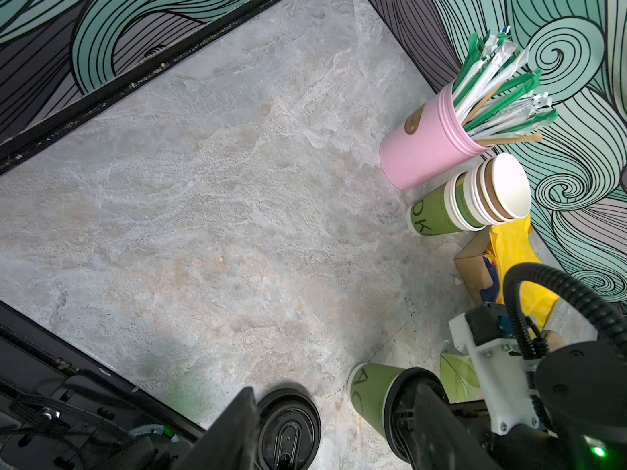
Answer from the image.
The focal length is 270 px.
depth order the spot at pixel (35, 263) vs the spot at pixel (501, 237) - farther: the spot at pixel (501, 237)
the spot at pixel (326, 282) / the spot at pixel (359, 160) distance: 8.2 inches
spatial distance the spot at pixel (364, 176) to the spot at pixel (588, 404): 15.3 inches
the spot at pixel (359, 160) depth from viewpoint: 18.4 inches
